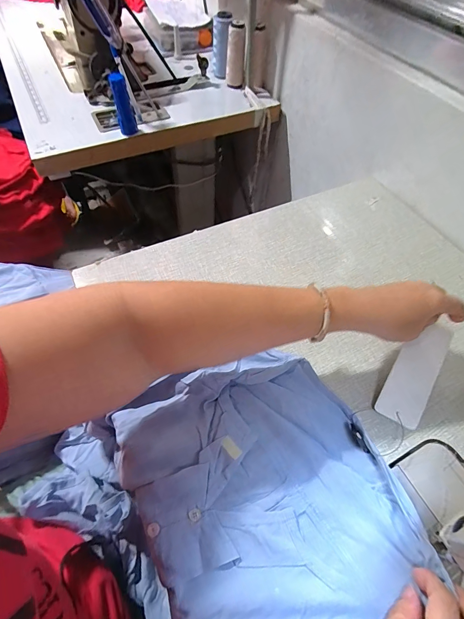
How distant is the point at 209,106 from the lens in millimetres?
760

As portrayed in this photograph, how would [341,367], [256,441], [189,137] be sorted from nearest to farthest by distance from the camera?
[256,441]
[341,367]
[189,137]

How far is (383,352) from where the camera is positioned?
0.392m

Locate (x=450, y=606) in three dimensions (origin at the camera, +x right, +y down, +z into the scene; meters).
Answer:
(0.156, 0.212, 0.230)

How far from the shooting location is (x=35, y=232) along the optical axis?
0.705 metres

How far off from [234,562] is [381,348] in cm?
27.5

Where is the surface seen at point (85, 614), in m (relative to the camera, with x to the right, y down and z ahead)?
(-0.145, 0.301, 0.318)

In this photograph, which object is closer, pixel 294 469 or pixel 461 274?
pixel 294 469

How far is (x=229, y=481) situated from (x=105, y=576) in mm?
209

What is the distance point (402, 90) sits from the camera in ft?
1.622

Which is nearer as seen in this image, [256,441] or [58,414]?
[58,414]

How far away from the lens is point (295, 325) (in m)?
0.278

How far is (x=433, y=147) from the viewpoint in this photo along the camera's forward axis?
488 millimetres

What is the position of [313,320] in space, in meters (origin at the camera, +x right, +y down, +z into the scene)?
(0.071, 0.010, 0.280)

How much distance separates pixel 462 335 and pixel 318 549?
0.306 m

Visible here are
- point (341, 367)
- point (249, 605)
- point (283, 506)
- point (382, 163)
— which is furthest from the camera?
point (382, 163)

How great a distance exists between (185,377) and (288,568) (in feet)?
0.618

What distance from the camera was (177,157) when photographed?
0.850 meters

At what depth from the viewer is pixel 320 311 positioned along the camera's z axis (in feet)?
0.916

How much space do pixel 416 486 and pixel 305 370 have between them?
15.0 centimetres

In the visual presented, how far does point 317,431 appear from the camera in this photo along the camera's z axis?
32.9 cm

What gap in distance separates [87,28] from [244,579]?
3.002 ft

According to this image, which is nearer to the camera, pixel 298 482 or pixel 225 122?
pixel 298 482
